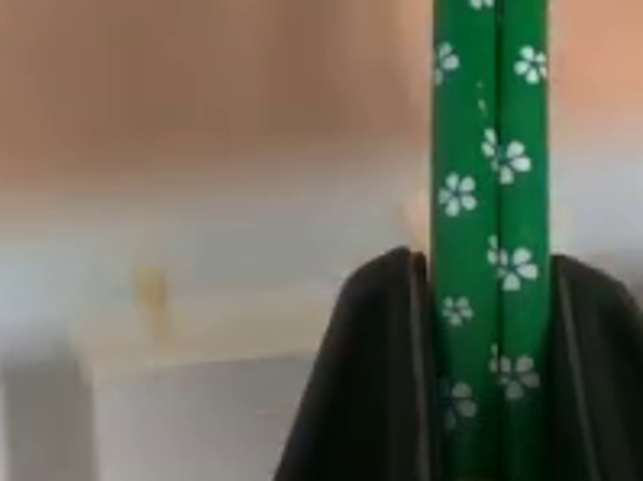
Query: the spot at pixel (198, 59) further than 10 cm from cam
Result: Yes
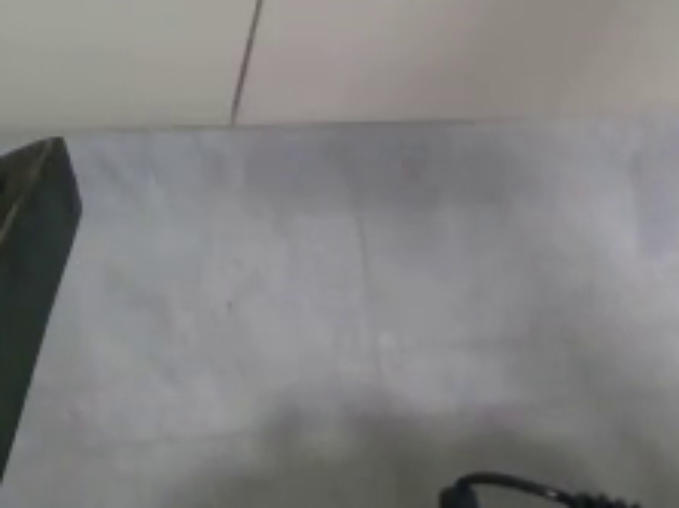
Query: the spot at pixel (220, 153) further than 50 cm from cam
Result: Yes
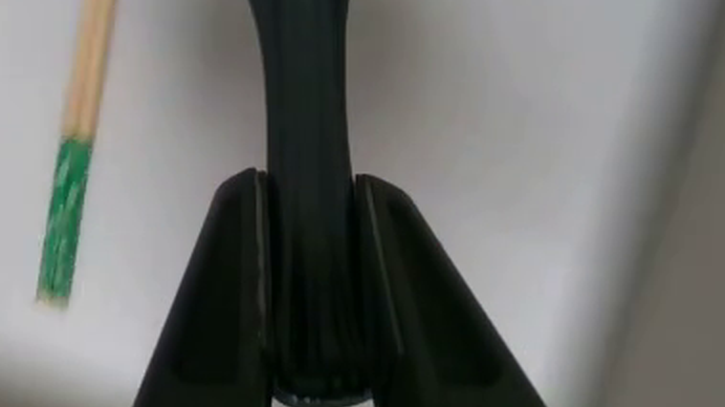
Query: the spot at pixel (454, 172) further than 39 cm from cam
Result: No
